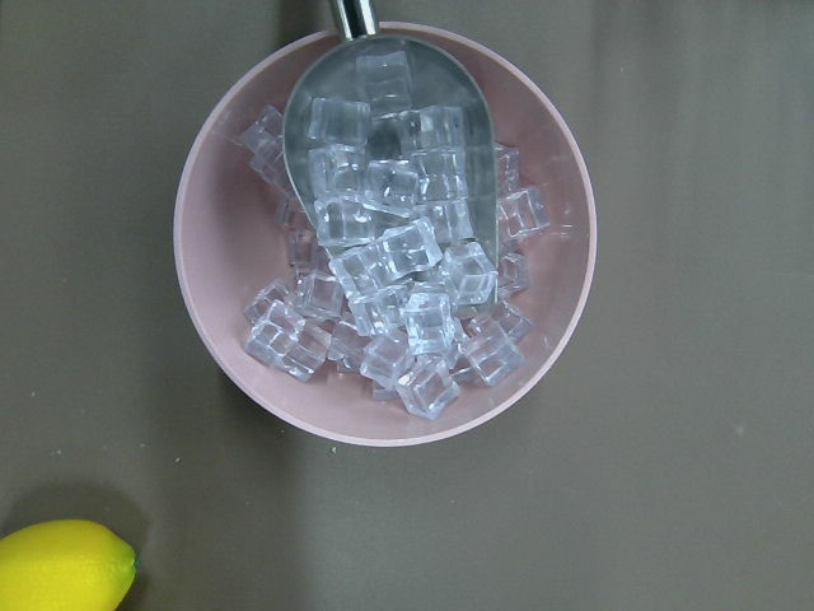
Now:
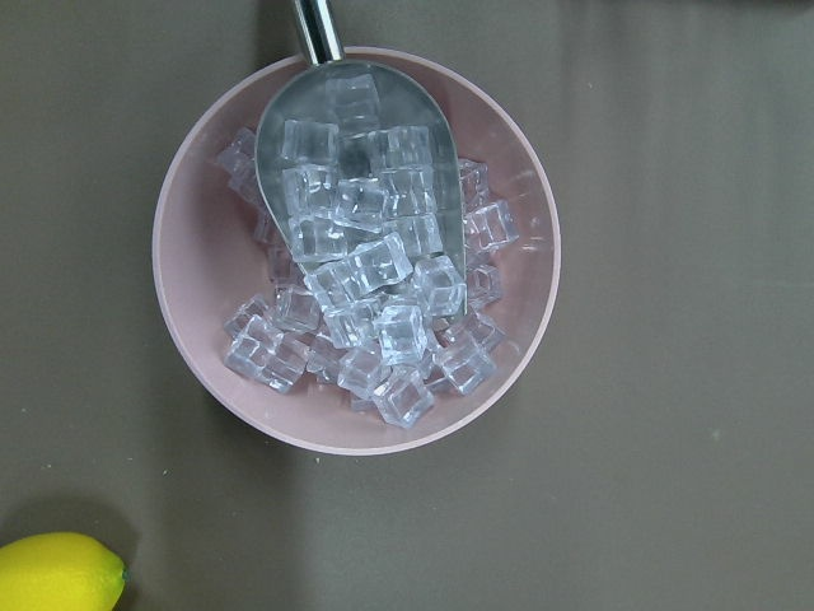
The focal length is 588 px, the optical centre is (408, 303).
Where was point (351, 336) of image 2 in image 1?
[377, 324]
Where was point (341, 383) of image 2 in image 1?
[364, 372]
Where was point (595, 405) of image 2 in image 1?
[618, 399]
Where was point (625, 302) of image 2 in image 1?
[651, 294]
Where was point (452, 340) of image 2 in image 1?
[477, 330]
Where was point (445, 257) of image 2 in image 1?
[476, 244]
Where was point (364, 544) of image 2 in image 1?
[380, 536]
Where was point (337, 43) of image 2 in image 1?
[372, 17]
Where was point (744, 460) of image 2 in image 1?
[768, 457]
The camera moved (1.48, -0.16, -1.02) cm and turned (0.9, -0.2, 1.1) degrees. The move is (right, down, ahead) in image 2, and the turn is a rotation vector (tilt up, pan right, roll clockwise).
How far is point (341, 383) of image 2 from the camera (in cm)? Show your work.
Match in image 1: (364, 372)
Lens distortion: small
With the camera's turn undone = (364, 372) rotated by (-0.9, 0.2, -1.1) degrees = (367, 382)
Parallax in x = 367 − 341 = 26 px
Pixels from centre = 367 − 408 = -41 px
Depth = (focal length × move right − pixels from centre × move ahead) / parallax = (588 × 1.48 − (-41) × (-1.02)) / 26 = (870.24 − 41.82) / 26 = 828.42 / 26 = 31.9 cm
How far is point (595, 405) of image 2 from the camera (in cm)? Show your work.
Match in image 1: (618, 399)
Lens distortion: small
With the camera's turn undone = (618, 399) rotated by (-0.9, 0.2, -1.1) degrees = (623, 405)
Parallax in x = 623 − 595 = 28 px
Pixels from centre = 623 − 408 = 215 px
Depth = (focal length × move right − pixels from centre × move ahead) / parallax = (588 × 1.48 − 215 × (-1.02)) / 28 = (870.24 − (-219.3)) / 28 = 1089.54 / 28 = 38.9 cm
